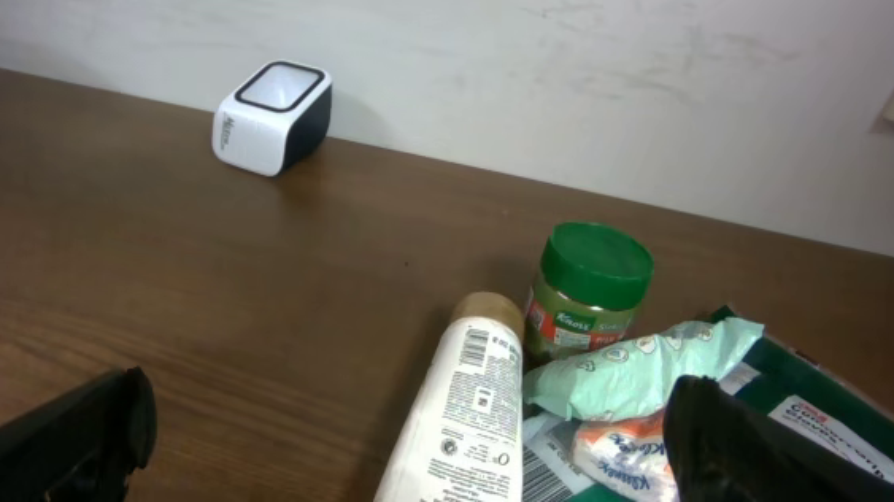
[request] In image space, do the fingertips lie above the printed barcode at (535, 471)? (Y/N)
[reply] Y
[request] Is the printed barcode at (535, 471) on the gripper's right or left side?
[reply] right
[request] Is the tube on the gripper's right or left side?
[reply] right
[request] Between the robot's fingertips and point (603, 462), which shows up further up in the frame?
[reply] the robot's fingertips
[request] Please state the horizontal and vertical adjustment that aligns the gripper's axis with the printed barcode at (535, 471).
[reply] right 7.1cm and down 15.7cm
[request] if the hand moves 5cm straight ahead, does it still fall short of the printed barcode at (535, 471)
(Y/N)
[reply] Y
